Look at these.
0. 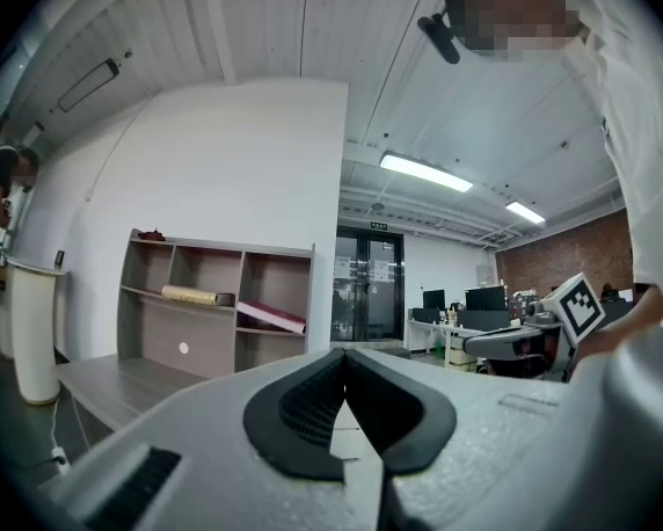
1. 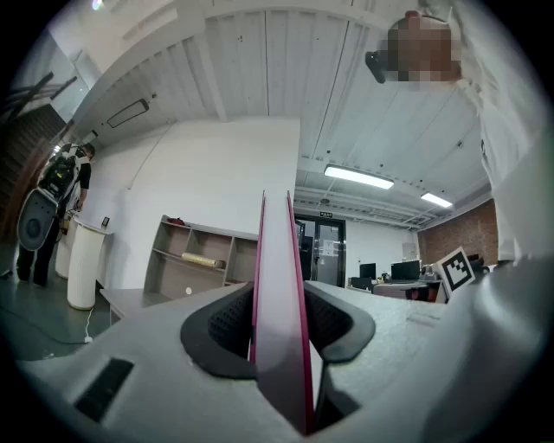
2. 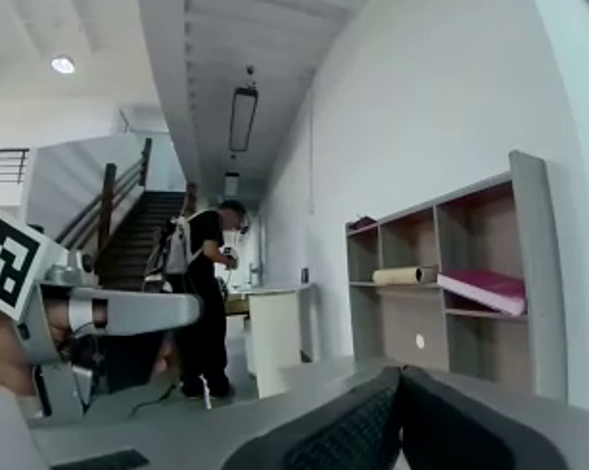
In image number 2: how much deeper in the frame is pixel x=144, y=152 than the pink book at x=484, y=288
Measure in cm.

616.2 cm

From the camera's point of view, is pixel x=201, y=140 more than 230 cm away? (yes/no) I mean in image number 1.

no

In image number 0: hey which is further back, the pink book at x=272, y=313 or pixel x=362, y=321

pixel x=362, y=321

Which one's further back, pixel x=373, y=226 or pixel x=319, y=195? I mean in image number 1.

pixel x=373, y=226

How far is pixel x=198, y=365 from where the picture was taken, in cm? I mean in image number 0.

62.2 cm

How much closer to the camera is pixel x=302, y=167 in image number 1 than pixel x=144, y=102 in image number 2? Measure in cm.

399.4 cm

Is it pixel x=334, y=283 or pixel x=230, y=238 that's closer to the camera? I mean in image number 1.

pixel x=230, y=238

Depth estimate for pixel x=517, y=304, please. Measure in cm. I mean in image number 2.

41.2 cm

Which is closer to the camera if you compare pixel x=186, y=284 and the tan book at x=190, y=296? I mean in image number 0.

the tan book at x=190, y=296

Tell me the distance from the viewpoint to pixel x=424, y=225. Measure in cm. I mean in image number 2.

90.8 cm

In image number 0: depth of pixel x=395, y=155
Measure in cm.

146.3 cm

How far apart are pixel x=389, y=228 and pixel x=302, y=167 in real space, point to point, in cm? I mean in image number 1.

400.4 cm

